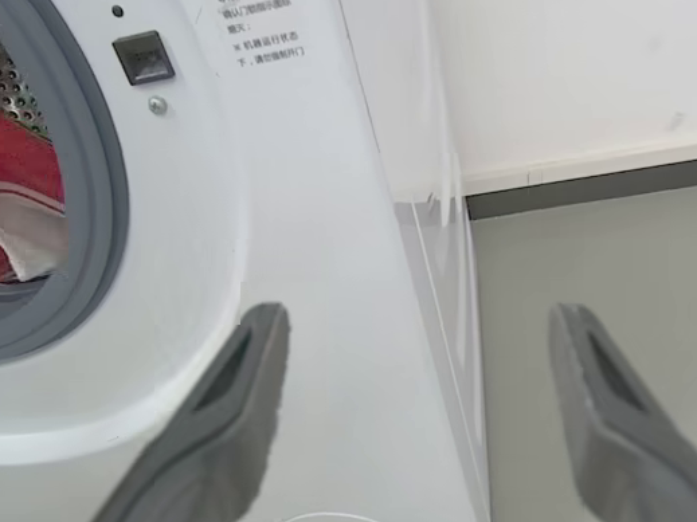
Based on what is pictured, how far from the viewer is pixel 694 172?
90.6 cm

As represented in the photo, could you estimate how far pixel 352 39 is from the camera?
288mm

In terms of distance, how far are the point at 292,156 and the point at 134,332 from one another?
18.2cm

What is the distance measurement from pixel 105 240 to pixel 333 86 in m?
0.17

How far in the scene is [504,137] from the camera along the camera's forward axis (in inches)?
36.76

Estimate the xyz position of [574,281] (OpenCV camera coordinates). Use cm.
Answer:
(29.4, 2.5, 83.5)

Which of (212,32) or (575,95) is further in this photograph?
(575,95)

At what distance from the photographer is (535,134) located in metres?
0.92

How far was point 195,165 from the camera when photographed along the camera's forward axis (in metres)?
0.35

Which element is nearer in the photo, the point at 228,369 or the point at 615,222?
the point at 228,369

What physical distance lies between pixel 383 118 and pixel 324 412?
0.640 ft

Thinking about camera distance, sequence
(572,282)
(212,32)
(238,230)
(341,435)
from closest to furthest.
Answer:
(212,32) → (238,230) → (341,435) → (572,282)

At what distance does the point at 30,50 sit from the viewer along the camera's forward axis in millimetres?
321

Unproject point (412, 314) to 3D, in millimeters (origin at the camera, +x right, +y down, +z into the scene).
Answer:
(36, 30, 367)

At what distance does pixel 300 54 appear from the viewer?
28.9 cm

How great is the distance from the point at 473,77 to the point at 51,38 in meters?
0.66

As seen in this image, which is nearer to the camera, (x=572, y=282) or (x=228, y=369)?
(x=228, y=369)

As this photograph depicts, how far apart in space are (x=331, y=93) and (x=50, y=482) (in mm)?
382

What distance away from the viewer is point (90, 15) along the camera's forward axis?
31.2 centimetres

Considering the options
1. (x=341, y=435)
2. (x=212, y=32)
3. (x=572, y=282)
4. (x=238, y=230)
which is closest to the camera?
(x=212, y=32)

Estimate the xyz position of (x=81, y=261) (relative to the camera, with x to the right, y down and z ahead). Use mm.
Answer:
(-152, 0, 392)

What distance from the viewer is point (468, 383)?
558mm

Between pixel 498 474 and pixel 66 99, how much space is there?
50.4 cm
